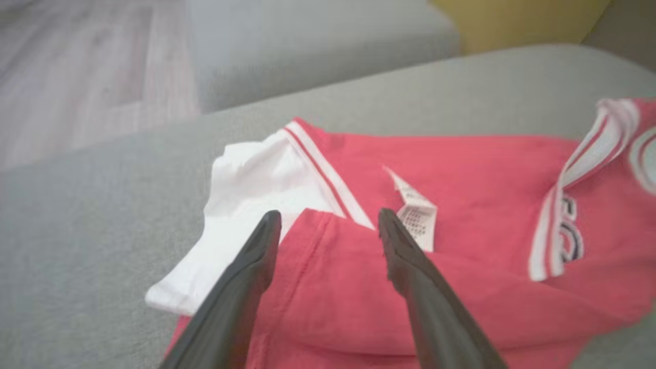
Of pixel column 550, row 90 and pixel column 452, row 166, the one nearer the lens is pixel column 452, row 166.
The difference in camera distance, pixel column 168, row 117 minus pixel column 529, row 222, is 71 centimeters.
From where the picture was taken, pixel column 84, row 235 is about 17 centimeters away.
